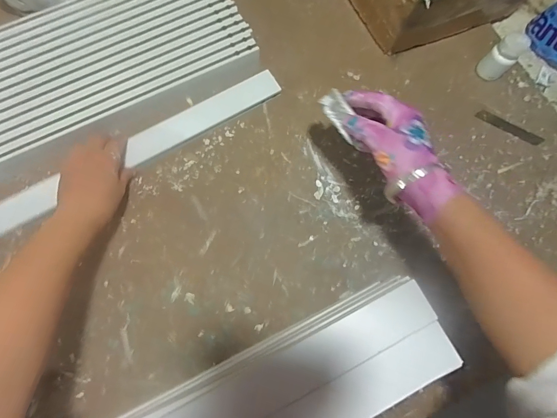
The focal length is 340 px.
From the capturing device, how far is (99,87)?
0.45m

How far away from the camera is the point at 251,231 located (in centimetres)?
44.6

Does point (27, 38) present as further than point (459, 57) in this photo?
No

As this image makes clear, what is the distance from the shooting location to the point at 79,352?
0.39 meters

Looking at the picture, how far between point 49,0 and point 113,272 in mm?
413

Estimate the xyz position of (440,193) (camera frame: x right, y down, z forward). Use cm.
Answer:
(15.1, -1.4, 32.6)

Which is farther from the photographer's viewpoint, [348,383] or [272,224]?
[272,224]

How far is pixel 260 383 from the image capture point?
29.9 cm

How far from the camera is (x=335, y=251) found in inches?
17.77

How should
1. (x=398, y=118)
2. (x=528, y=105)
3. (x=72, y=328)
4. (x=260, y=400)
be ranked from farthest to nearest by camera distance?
(x=528, y=105), (x=72, y=328), (x=398, y=118), (x=260, y=400)

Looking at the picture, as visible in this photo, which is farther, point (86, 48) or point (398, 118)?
point (86, 48)

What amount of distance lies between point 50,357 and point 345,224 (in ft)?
1.33

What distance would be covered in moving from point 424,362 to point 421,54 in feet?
1.51

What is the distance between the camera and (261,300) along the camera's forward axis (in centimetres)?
42.7

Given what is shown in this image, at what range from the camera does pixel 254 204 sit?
1.505 feet

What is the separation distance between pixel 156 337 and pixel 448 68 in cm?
58.2

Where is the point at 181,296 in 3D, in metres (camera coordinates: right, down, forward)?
(-0.125, 0.112, 0.420)

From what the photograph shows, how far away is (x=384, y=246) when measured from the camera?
0.46 metres

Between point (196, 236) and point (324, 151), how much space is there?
219 millimetres

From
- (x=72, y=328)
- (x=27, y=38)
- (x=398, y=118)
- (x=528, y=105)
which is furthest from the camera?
(x=528, y=105)

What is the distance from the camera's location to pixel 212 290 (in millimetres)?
424

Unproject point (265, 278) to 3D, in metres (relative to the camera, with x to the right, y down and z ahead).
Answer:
(-0.018, 0.090, 0.434)

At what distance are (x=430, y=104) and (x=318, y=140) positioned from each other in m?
0.19
